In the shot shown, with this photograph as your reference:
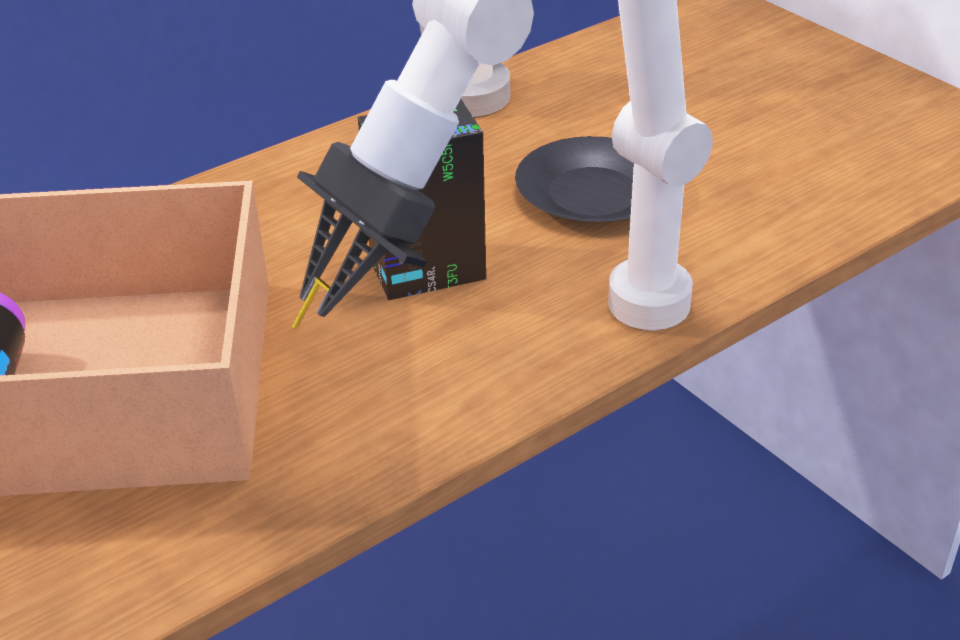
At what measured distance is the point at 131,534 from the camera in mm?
1003

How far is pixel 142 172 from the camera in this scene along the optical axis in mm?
2798

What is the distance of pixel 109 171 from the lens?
2804mm

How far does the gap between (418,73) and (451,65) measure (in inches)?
0.93

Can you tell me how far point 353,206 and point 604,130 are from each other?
61.3 cm

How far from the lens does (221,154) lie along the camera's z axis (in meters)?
2.849

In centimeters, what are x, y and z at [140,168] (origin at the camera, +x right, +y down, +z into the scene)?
(-73.8, -32.9, 281.1)

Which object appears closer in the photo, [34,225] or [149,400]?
[149,400]

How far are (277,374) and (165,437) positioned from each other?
157 millimetres

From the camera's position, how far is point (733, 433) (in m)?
2.131

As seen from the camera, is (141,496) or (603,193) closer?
(141,496)

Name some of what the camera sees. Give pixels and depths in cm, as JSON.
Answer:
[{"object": "plate", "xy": [578, 179], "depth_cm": 137.7}]

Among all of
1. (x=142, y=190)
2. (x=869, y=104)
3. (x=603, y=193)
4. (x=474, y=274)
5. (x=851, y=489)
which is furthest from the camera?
(x=851, y=489)

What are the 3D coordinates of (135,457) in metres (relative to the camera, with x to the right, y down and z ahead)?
(-0.272, 0.109, 1.022)

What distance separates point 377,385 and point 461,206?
185mm

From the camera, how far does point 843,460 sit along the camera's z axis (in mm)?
1957

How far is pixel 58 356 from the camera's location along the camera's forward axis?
1168 millimetres

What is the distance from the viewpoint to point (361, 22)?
10.969 ft
